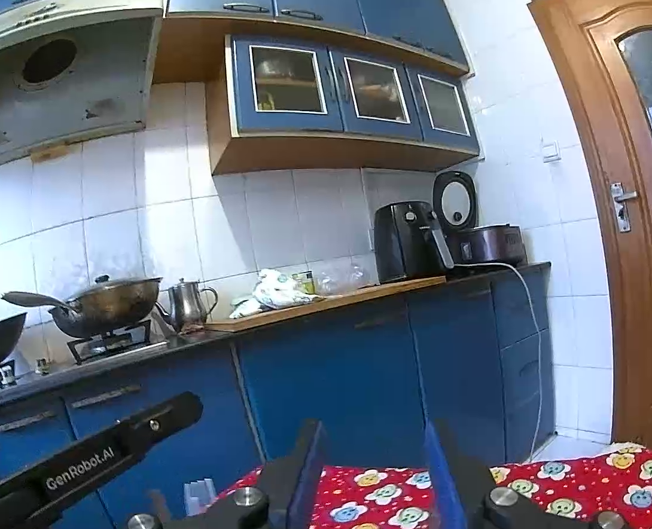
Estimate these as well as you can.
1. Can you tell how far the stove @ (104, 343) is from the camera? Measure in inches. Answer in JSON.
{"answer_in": 30.8}
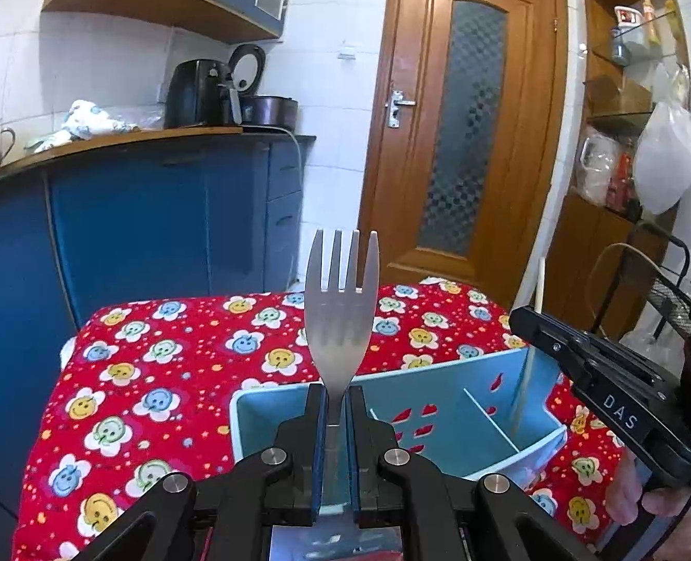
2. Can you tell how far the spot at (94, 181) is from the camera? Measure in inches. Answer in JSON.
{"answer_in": 16.9}
